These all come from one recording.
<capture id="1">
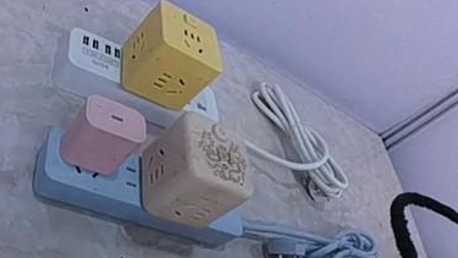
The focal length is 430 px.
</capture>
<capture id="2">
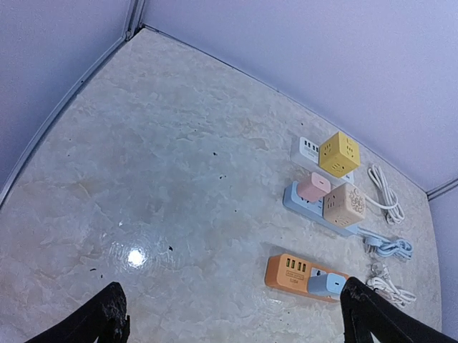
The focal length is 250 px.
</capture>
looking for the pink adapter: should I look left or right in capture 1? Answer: left
